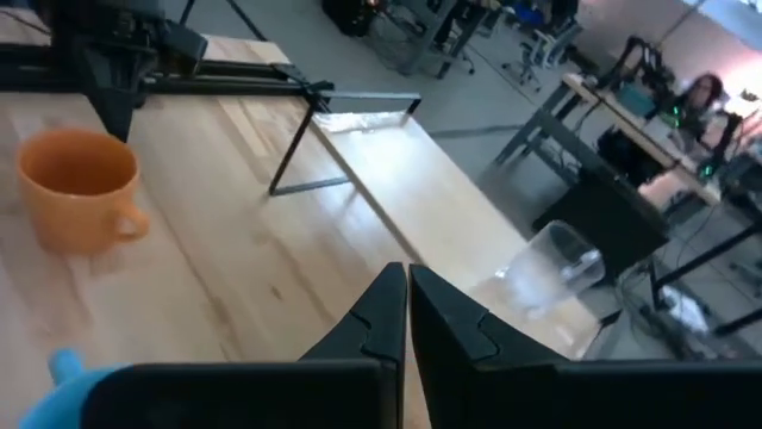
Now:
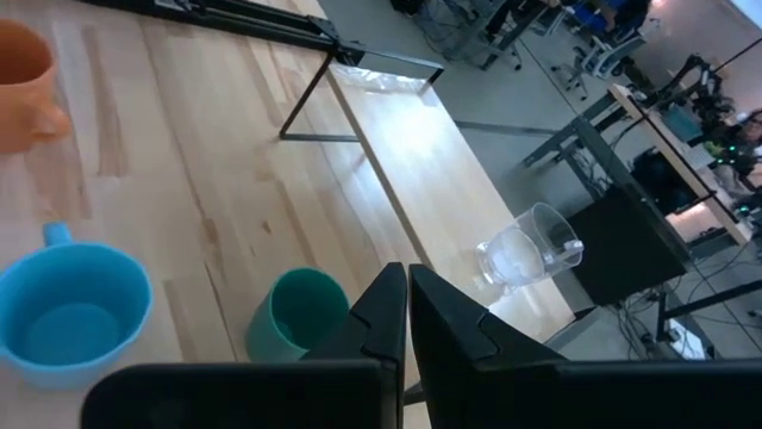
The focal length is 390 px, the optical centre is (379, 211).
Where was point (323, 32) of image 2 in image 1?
[289, 77]
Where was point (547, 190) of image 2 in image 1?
[522, 183]
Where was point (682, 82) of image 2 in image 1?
[627, 62]
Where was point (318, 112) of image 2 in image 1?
[302, 160]
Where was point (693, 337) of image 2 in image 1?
[688, 300]
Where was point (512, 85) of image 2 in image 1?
[469, 88]
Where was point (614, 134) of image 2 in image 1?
[576, 120]
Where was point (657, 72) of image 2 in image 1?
[600, 54]
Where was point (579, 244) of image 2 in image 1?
[595, 255]
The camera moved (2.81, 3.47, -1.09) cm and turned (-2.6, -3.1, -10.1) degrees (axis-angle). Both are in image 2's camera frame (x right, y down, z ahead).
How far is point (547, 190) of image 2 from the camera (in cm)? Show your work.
In image 1: (522, 183)
Lens distortion: small
With the camera's turn undone = (522, 183) rotated by (2.6, 3.1, 10.1) degrees = (551, 193)
Disparity in x = 551 - 547 = 4 px, too small to triangulate
Estimated depth ~ 308.5 cm
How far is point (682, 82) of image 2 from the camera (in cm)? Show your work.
In image 1: (627, 62)
Lens distortion: small
With the camera's turn undone = (627, 62) rotated by (2.6, 3.1, 10.1) degrees = (688, 86)
Disparity in x = 688 - 682 = 6 px, too small to triangulate
Estimated depth ~ 312.5 cm
